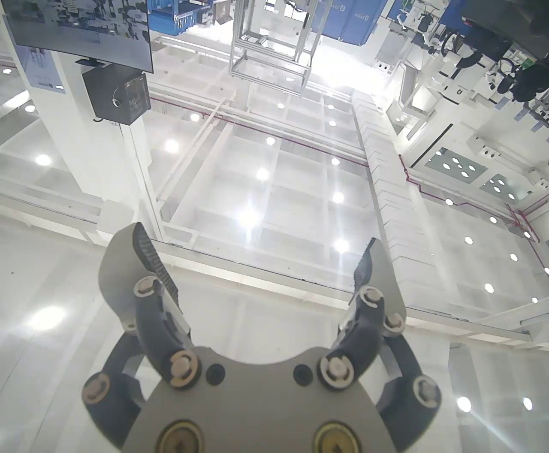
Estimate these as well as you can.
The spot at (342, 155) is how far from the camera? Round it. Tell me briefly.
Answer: Depth: 4.9 m.
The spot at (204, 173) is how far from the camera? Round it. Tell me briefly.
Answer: Depth: 3.5 m.
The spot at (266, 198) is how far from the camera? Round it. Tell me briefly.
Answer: Depth: 3.5 m.
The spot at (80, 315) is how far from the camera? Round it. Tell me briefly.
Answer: Depth: 2.3 m.
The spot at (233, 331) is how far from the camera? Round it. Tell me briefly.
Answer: Depth: 2.6 m.
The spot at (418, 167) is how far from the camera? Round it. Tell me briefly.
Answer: Depth: 5.2 m.
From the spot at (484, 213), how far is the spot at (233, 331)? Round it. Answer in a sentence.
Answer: My estimate is 6.7 m.
